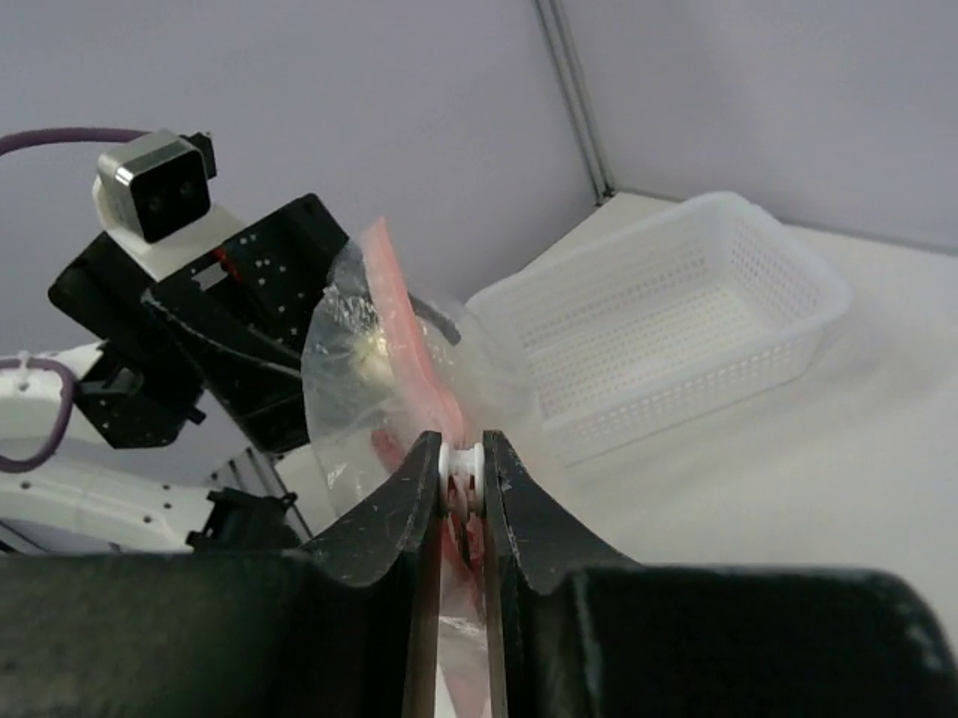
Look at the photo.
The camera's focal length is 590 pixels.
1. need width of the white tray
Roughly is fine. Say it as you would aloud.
thirteen inches
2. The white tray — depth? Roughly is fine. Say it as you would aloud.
twenty-eight inches
